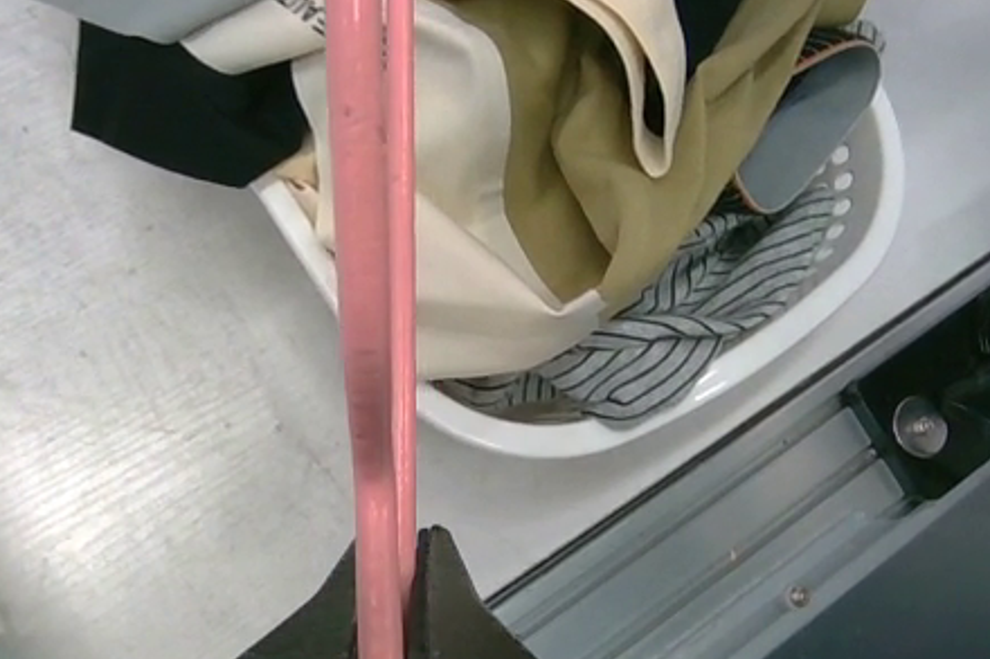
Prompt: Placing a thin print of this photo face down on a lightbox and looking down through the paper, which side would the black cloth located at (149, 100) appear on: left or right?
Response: right

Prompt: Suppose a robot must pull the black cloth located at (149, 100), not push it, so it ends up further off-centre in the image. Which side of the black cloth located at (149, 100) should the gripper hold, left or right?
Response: left

